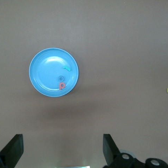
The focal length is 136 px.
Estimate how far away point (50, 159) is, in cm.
64.2
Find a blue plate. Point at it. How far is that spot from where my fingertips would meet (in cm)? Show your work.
Where the fingertips would meet: pixel (63, 136), depth: about 16.4 cm
Blue plate: pixel (43, 73), depth: about 56.2 cm
Ahead = object depth - fingertip depth = 56.2 - 16.4 = 39.8 cm
Right of the fingertips: about -10.9 cm
Down from the fingertips: about -11.3 cm
Distance = sqrt(ahead^2 + right^2 + down^2) = sqrt(39.8^2 + (-10.9)^2 + (-11.3)^2) = 42.8 cm
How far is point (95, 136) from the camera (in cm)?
62.7
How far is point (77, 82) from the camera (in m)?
0.579
